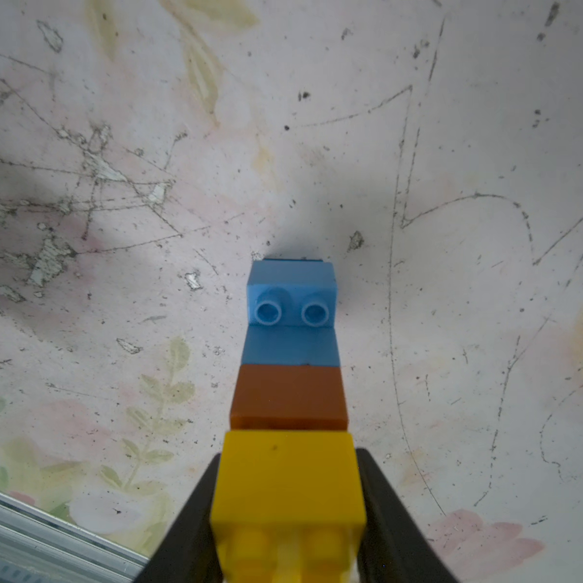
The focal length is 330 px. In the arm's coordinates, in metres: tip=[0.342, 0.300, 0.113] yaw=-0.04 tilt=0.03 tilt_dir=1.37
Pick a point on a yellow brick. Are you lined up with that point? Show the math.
Yellow brick: at (288, 485)
Going straight down, the gripper lands at: (289, 305)
Gap right in the picture ≈ -0.001 m
Gap up in the picture ≈ 0.017 m (measured parallel to the ground, though from here the point appears below the landing spot)
Picture right, in the arm's axes = (cos(yaw), sin(yaw)) = (cos(-0.04), sin(-0.04)) = (0.999, -0.040)
Picture up, in the arm's axes = (-sin(yaw), cos(yaw)) = (0.040, 0.999)
Move = gap right × picture right + gap up × picture up = -0.001 × (0.999, -0.040) + 0.017 × (0.040, 0.999) = (0.000, 0.017) m
New position = tip + move = (0.342, 0.300) + (0.000, 0.017) = (0.342, 0.317) m
Distance to move = √(0.000² + 0.017²) = 0.017 m
Lined up (within 0.02 m)? 0.017 < 0.02, so yes
